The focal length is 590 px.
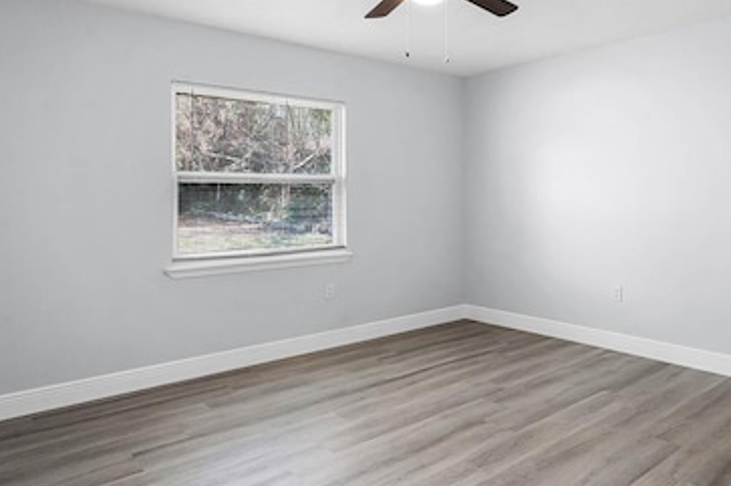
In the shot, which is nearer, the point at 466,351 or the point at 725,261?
the point at 725,261

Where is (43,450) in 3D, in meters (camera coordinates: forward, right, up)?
(3.45, -1.58, -1.03)

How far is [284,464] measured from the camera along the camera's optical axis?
9.99 ft

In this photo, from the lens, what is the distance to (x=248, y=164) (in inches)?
188

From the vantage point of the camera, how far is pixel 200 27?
14.4ft

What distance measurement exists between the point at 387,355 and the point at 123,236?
207 cm

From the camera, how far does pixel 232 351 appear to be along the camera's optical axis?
184 inches

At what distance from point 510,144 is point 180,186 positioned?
9.38 ft

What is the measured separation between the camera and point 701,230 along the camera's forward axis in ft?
12.7

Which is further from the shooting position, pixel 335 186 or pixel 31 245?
pixel 335 186

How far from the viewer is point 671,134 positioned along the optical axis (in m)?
4.02

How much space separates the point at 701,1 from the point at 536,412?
2.77 metres

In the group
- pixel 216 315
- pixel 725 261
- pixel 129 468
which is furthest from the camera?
pixel 216 315

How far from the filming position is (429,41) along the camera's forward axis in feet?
14.8

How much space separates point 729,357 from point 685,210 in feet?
3.52

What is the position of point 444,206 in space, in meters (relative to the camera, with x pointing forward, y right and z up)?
(5.80, 0.81, 0.37)

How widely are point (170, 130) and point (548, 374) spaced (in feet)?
10.4

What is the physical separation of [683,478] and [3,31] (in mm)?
4425

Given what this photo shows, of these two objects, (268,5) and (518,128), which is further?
(518,128)

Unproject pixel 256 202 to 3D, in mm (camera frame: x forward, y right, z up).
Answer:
(4849, -815, 338)

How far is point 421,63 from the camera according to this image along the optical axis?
5.28 metres

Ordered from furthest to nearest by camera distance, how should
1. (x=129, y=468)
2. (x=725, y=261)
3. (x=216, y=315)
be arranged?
(x=216, y=315) > (x=725, y=261) > (x=129, y=468)

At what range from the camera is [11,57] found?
3.84m
